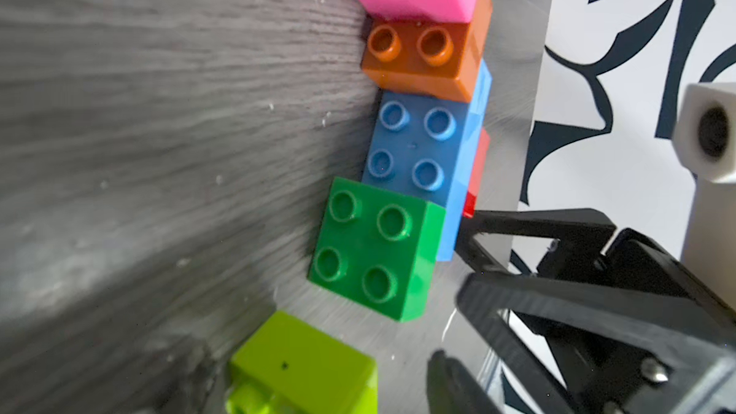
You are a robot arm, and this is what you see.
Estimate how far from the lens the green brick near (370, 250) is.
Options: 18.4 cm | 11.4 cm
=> 11.4 cm
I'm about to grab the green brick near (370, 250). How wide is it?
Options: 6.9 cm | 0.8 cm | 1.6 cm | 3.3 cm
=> 3.3 cm
